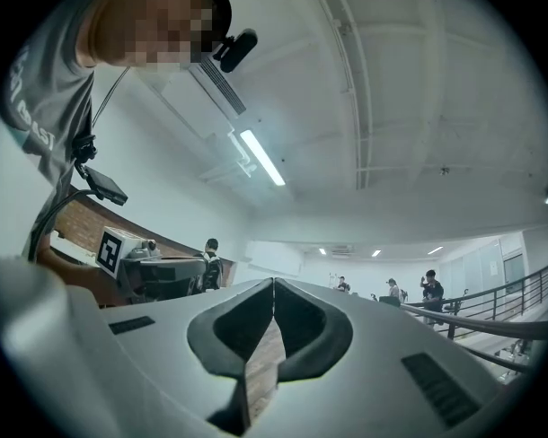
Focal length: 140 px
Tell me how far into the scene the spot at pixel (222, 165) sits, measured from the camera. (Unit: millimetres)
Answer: 2158 millimetres.
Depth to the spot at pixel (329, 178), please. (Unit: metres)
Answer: 2.969 metres.
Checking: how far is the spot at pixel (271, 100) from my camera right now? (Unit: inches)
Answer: 64.6 inches.
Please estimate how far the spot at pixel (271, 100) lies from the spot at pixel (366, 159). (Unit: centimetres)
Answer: 199.8 centimetres.
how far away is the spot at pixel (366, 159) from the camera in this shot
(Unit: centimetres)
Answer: 215.8 centimetres.
